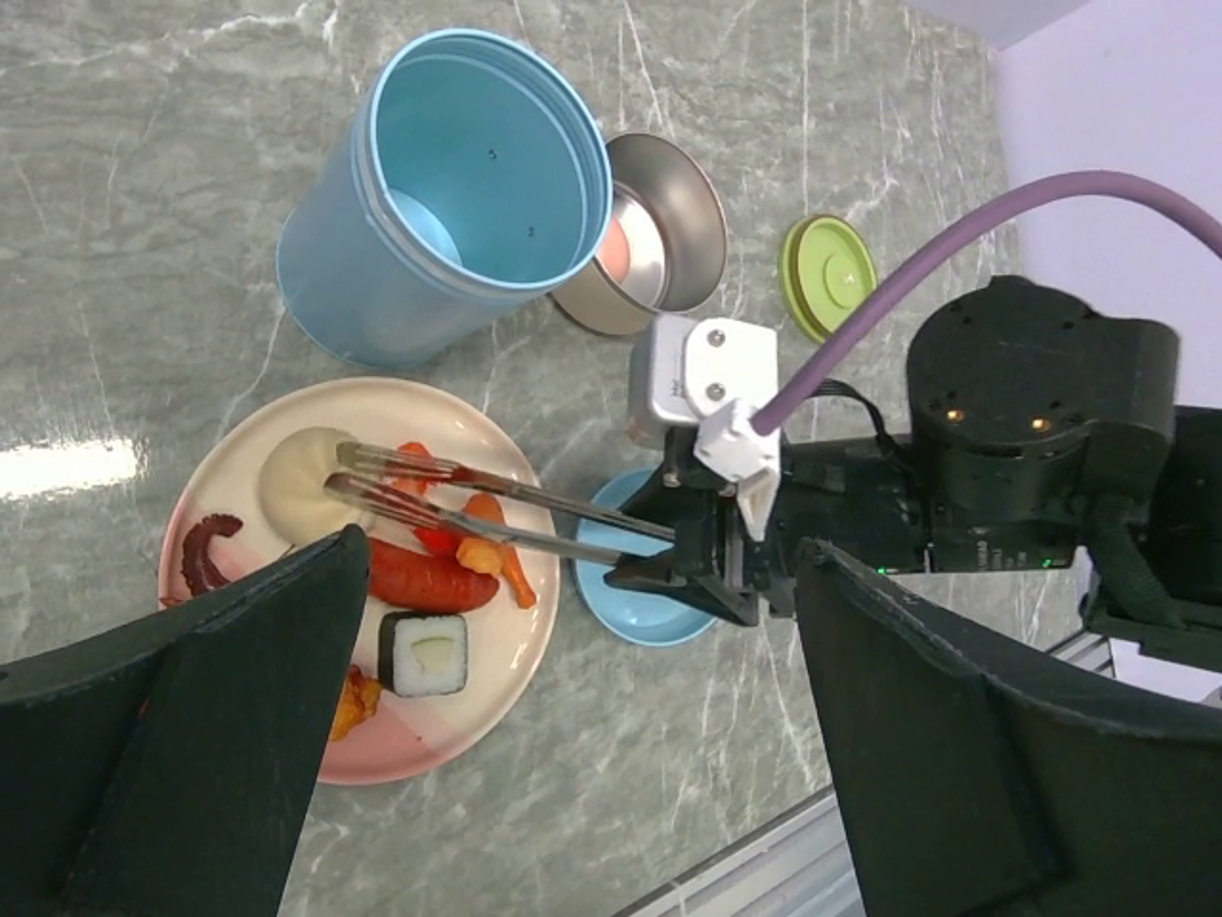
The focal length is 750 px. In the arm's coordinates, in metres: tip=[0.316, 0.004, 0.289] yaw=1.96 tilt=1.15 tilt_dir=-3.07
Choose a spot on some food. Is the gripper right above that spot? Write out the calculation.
Food: at (422, 650)
Going straight down, the gripper lands at: (285, 571)
Gap right in the image ≈ 0.064 m
Gap up in the image ≈ -0.038 m
Image right, in the arm's axes = (cos(yaw), sin(yaw)) = (cos(1.96), sin(1.96)) = (-0.379, 0.925)
Image up, in the arm's axes = (-sin(yaw), cos(yaw)) = (-0.925, -0.379)
Move = gap right × image right + gap up × image up = 0.064 × (-0.379, 0.925) + (-0.038) × (-0.925, -0.379) = (0.011, 0.074) m
New position = tip + move = (0.316, 0.004) + (0.011, 0.074) = (0.327, 0.078) m
Length of the move = √(0.011² + 0.074²) = 0.075 m
Lined up (within 0.02 m)? 0.075 ≥ 0.02, so no
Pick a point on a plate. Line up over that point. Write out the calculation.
Plate: at (417, 734)
Going straight down, the gripper lands at: (285, 571)
Gap right in the image ≈ 0.072 m
Gap up in the image ≈ -0.085 m
Image right, in the arm's axes = (cos(yaw), sin(yaw)) = (cos(1.96), sin(1.96)) = (-0.379, 0.925)
Image up, in the arm's axes = (-sin(yaw), cos(yaw)) = (-0.925, -0.379)
Move = gap right × image right + gap up × image up = 0.072 × (-0.379, 0.925) + (-0.085) × (-0.925, -0.379) = (0.051, 0.099) m
New position = tip + move = (0.316, 0.004) + (0.051, 0.099) = (0.367, 0.103) m
Length of the move = √(0.051² + 0.099²) = 0.111 m
Lined up to begin with (within 0.02 m)? 0.111 ≥ 0.02, so no
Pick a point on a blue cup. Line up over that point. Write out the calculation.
Blue cup: at (461, 201)
Going straight down, the gripper lands at: (285, 571)
Gap right in the image ≈ 0.064 m
Gap up in the image ≈ 0.201 m
Image right, in the arm's axes = (cos(yaw), sin(yaw)) = (cos(1.96), sin(1.96)) = (-0.379, 0.925)
Image up, in the arm's axes = (-sin(yaw), cos(yaw)) = (-0.925, -0.379)
Move = gap right × image right + gap up × image up = 0.064 × (-0.379, 0.925) + 0.201 × (-0.925, -0.379) = (-0.210, -0.017) m
New position = tip + move = (0.316, 0.004) + (-0.210, -0.017) = (0.106, -0.013) m
Length of the move = √((-0.210)² + (-0.017)²) = 0.211 m
Lined up to begin with (within 0.02 m)? 0.211 ≥ 0.02, so no
